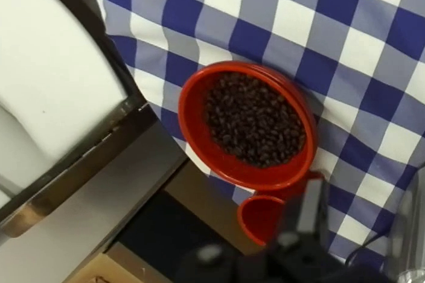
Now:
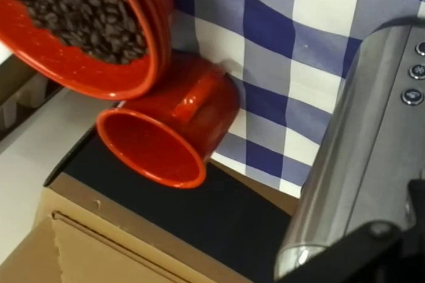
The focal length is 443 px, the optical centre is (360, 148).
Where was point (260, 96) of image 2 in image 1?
[337, 194]
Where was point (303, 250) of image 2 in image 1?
[418, 272]
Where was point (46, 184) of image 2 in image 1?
[105, 251]
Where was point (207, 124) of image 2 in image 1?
hidden
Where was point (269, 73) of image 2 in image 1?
[349, 180]
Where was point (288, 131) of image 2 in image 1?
[346, 217]
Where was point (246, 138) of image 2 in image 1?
hidden
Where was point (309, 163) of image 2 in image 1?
[355, 240]
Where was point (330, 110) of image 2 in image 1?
[382, 204]
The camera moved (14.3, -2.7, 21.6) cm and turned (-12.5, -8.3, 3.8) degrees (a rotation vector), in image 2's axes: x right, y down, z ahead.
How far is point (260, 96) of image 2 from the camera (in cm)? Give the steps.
In image 1: (337, 194)
Lens distortion: small
With the camera's turn undone = (337, 194) rotated by (12.5, 8.3, -3.8) degrees = (401, 96)
Shift in x = 401 - 260 = 141 px
Pixels from centre = 401 - 360 = 41 px
Depth = (focal length · move right - pixels from centre · move ahead) / shift = (443 · 14.3 - 41 · 21.6) / 141 = (6334.9 - 885.6) / 141 = 5449.3 / 141 = 38.6 cm
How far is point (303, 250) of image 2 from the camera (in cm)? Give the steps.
In image 1: (418, 272)
Lens distortion: small
With the camera's turn undone = (418, 272) rotated by (12.5, 8.3, -3.8) degrees = (487, 168)
Shift in x = 487 - 303 = 184 px
Pixels from centre = 487 - 360 = 127 px
Depth = (focal length · move right - pixels from centre · move ahead) / shift = (443 · 14.3 - 127 · 21.6) / 184 = (6334.9 - 2743.2) / 184 = 3591.7 / 184 = 19.5 cm
